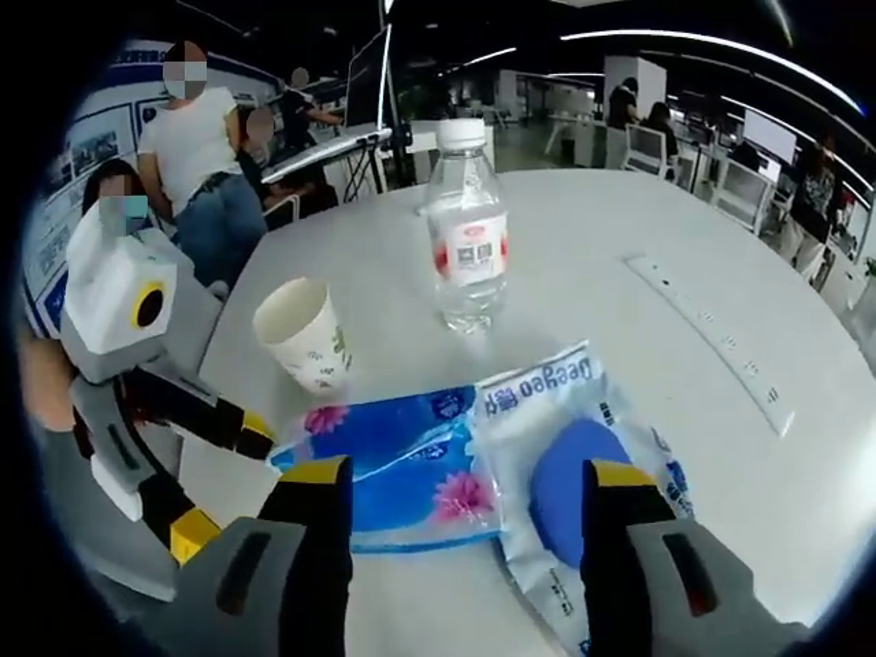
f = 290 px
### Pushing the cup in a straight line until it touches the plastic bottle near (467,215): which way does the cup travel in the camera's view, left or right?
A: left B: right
B: right

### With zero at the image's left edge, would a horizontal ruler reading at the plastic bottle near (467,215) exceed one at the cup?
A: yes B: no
A: yes

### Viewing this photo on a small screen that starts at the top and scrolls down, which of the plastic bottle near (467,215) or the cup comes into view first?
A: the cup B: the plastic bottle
B: the plastic bottle

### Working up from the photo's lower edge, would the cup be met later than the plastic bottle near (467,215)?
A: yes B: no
B: no

